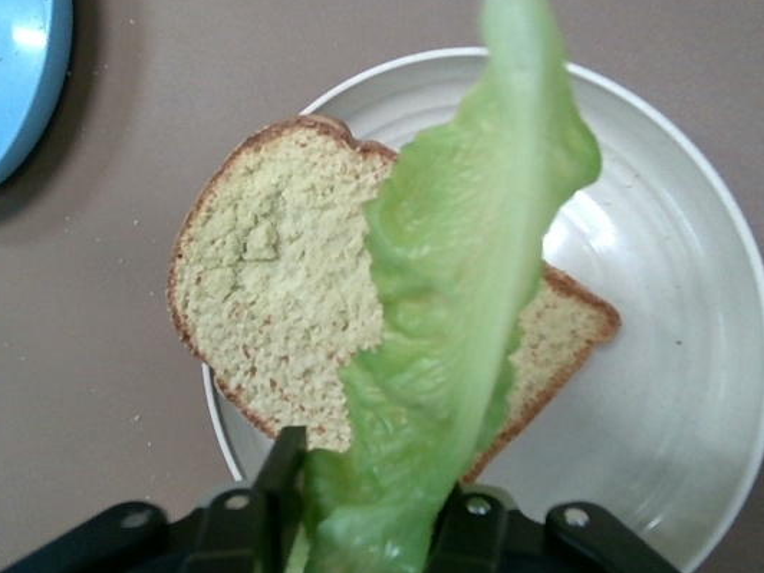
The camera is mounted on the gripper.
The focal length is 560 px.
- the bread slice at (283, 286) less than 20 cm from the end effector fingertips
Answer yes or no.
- yes
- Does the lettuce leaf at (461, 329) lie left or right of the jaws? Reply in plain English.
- Going by the photo, right.
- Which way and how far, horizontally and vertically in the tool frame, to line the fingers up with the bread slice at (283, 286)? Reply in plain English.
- Move the gripper 3.1 cm left and 4.5 cm up.
